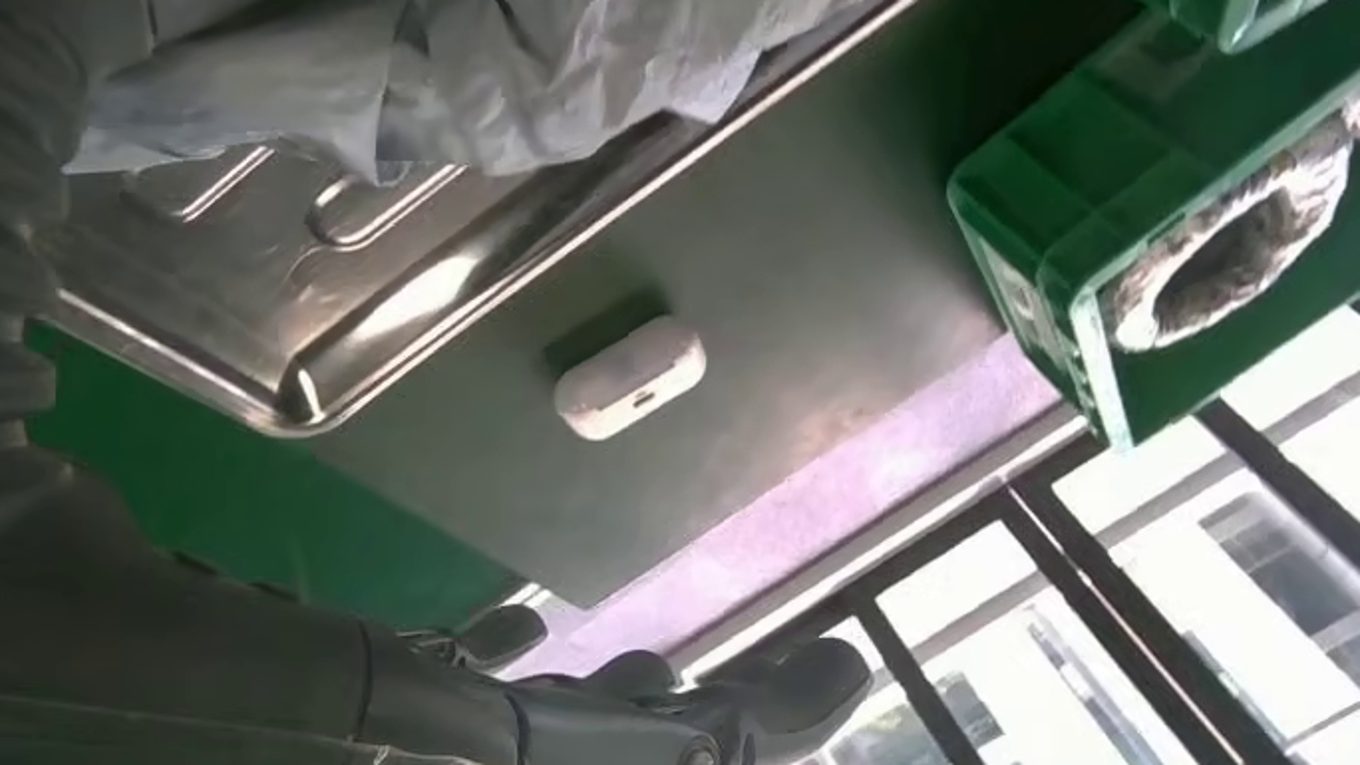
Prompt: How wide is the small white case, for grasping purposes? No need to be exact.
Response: approx. 4 cm

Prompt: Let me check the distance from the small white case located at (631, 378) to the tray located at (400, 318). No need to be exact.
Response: approx. 18 cm

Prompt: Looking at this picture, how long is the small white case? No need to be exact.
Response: approx. 9 cm

